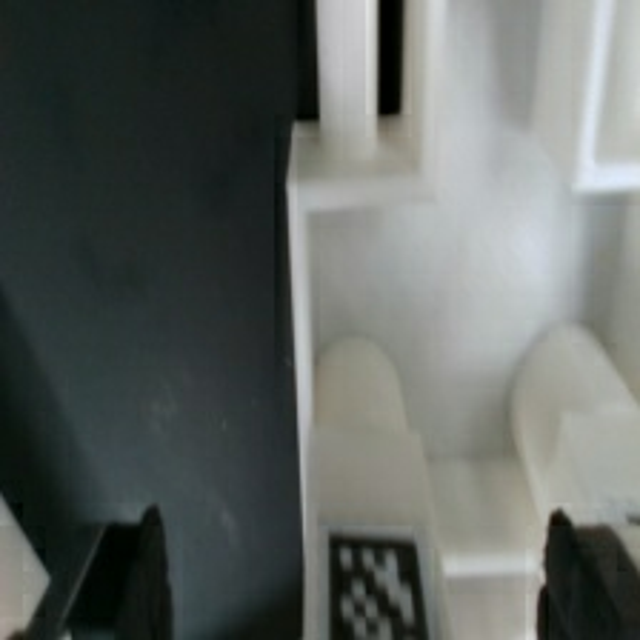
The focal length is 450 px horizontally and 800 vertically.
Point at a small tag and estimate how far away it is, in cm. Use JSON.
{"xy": [372, 587], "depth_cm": 9.7}
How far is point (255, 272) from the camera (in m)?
0.142
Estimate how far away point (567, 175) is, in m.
0.113
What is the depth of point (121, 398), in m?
0.154
